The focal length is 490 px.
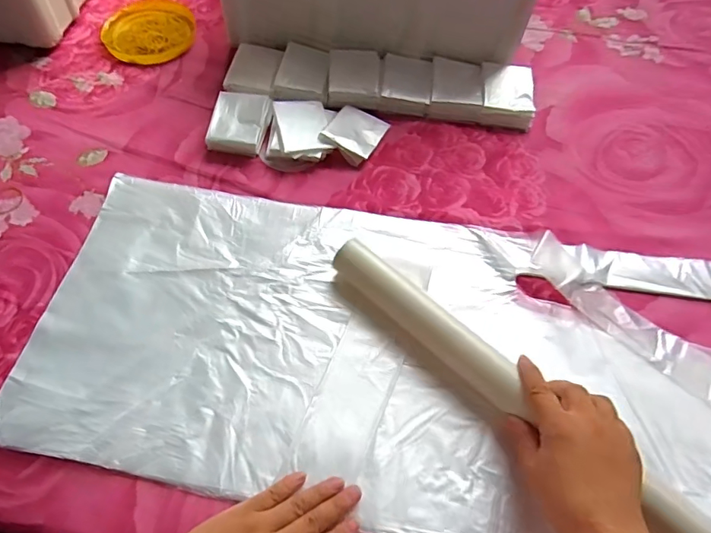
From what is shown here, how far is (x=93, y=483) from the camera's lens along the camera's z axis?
1.281ft

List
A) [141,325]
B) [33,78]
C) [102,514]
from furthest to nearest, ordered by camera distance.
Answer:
[33,78] → [141,325] → [102,514]

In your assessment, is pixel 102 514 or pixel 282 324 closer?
pixel 102 514

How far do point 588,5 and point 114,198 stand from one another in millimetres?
727

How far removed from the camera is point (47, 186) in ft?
1.81

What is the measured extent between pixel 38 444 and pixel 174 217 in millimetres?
258

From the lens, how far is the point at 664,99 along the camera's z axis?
2.201ft

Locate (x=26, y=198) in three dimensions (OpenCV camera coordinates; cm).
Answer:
(-38.4, -8.0, 54.1)

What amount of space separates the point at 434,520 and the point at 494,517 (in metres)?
0.05

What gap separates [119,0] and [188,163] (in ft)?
1.22

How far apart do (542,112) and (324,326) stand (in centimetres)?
40.4

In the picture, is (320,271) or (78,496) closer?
(78,496)

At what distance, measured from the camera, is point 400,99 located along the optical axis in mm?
634

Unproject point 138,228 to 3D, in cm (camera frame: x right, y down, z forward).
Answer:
(-23.9, -4.1, 52.0)

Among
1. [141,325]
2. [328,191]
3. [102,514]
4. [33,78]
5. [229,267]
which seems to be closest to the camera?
[102,514]

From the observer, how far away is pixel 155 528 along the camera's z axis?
377 mm

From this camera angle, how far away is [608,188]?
592mm

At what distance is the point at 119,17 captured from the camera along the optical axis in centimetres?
70.6

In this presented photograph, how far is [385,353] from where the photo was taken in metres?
0.47

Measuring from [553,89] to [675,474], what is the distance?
1.548 feet

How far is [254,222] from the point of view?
53.7 cm

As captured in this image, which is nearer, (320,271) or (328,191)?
(320,271)

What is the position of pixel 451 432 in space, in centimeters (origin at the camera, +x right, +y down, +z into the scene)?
(8.1, 14.4, 43.4)
